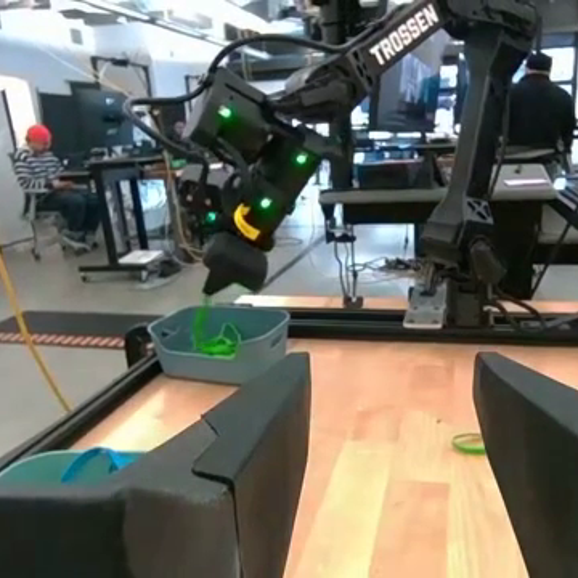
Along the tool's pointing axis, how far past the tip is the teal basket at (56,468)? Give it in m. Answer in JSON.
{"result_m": 0.201}

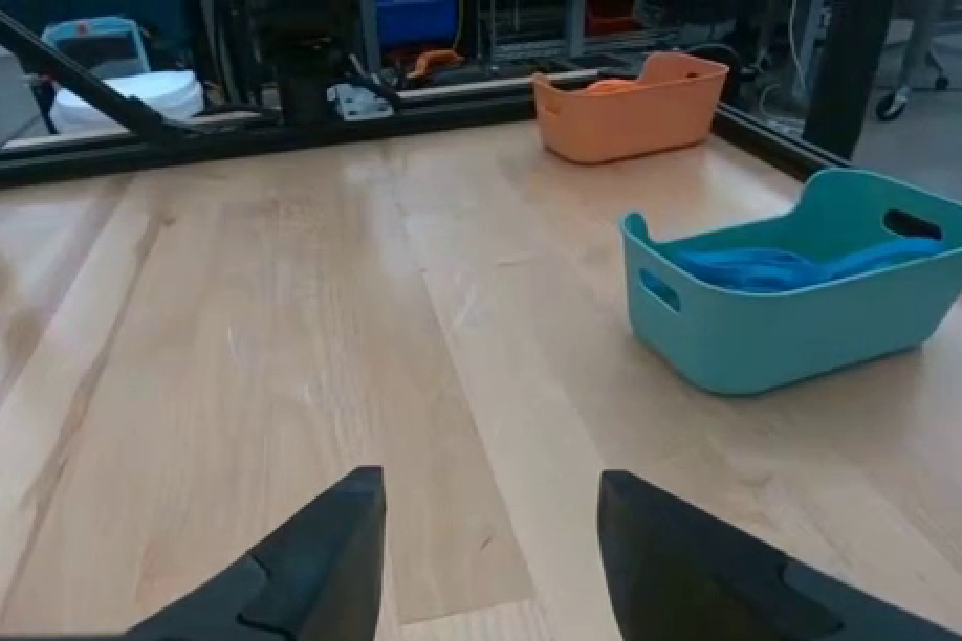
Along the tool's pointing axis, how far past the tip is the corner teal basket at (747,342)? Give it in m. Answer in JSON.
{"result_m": 0.178}

